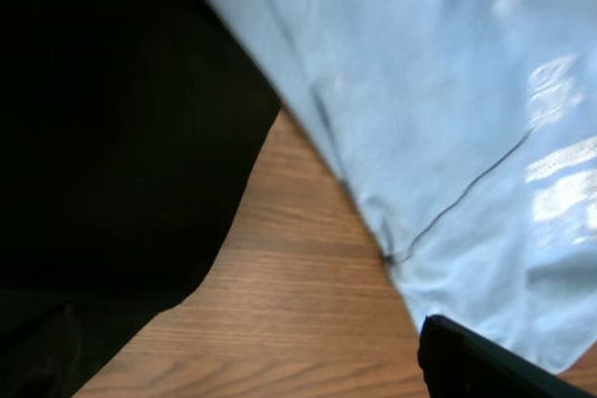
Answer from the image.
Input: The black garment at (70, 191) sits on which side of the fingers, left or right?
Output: left
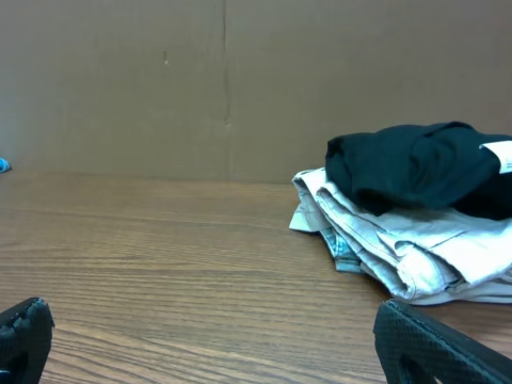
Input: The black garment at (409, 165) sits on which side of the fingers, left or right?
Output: right
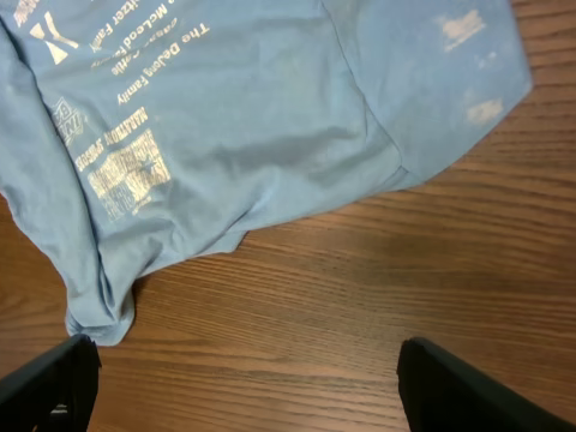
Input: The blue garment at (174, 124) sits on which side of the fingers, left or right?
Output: left
